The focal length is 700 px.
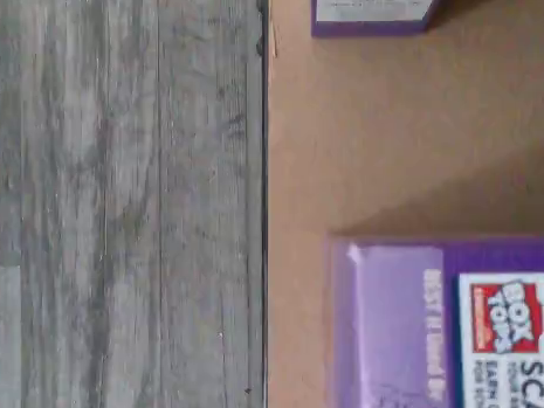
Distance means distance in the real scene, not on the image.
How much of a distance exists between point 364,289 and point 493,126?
8.59 inches

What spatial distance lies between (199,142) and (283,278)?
0.108 metres

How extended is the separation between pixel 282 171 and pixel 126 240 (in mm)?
115

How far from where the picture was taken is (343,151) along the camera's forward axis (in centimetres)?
30.5

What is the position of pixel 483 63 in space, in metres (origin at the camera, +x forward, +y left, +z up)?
(0.301, -0.089, 0.059)

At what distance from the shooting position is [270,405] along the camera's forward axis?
0.303 metres

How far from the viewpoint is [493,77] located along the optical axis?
0.301 m

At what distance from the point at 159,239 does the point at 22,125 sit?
9.7 centimetres

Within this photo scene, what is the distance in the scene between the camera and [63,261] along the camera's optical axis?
37.9cm

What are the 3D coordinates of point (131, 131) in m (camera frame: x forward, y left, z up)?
(0.380, 0.076, 0.039)

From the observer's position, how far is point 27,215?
381 millimetres

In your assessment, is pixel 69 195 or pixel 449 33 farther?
pixel 69 195

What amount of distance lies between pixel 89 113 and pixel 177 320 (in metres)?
0.121

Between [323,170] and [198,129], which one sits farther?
[198,129]

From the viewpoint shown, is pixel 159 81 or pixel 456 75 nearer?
pixel 456 75

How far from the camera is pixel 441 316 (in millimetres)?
100

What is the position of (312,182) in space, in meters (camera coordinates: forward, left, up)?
(0.305, -0.018, 0.009)

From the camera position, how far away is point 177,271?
1.235 feet

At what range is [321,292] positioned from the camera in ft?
0.993

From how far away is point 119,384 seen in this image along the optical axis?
37.5 cm

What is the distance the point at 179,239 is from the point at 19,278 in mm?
90
